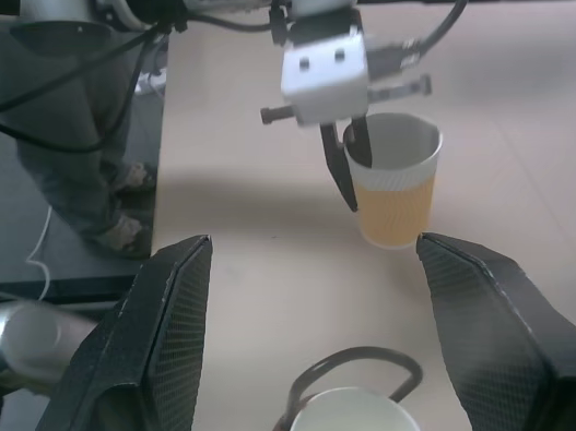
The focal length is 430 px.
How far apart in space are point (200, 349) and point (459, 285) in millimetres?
52

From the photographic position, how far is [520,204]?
1.405 feet

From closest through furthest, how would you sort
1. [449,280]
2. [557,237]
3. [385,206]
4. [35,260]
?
[449,280]
[385,206]
[557,237]
[35,260]

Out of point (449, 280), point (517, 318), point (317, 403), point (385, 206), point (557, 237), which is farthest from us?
point (557, 237)

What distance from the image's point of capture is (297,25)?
10.63 inches

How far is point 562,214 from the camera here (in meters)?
0.43

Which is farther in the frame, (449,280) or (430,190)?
(430,190)

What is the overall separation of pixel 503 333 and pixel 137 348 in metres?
0.06

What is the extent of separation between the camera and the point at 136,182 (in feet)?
4.14

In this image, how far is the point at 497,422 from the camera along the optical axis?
7.1cm

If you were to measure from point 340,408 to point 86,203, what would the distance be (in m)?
0.92

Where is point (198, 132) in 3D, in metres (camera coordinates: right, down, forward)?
(-0.097, -0.089, 0.464)

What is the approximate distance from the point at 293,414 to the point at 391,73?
22.7 centimetres

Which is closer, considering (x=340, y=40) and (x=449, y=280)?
(x=449, y=280)

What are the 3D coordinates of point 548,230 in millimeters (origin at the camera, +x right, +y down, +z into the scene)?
(244, 14, 412)

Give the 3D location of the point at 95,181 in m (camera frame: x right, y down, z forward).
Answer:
(-0.445, -0.078, 0.985)

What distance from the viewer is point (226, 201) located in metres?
0.41

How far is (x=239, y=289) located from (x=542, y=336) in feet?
1.00

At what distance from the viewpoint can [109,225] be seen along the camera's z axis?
1.11 meters

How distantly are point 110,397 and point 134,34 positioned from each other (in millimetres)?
320

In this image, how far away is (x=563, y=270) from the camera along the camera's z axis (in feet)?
1.27

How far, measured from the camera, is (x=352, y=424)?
270 millimetres

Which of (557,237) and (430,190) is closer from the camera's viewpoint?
(430,190)
